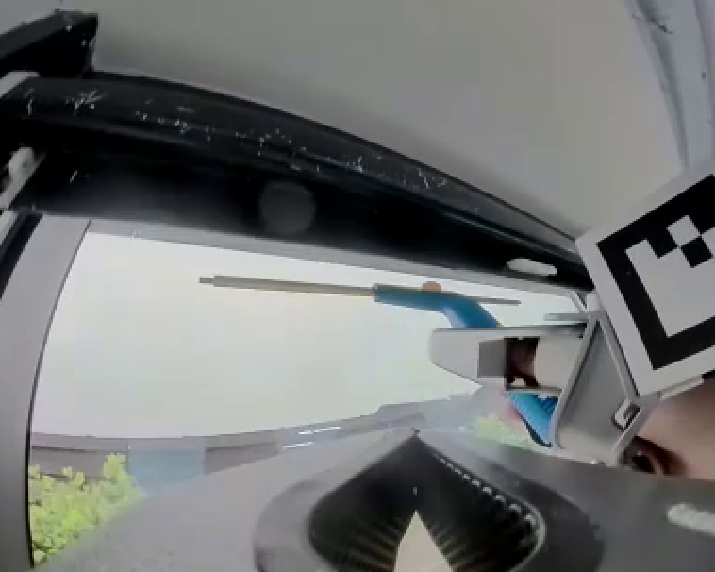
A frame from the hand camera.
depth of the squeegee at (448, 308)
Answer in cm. Roughly 19.3 centimetres from the viewpoint.
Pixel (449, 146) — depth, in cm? 30.3 centimetres, roughly.
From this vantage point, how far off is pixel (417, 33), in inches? The depth is 7.8 inches.
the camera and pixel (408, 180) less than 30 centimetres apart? Yes
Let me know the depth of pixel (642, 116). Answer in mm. Depth: 264 millimetres.
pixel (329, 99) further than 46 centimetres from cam No
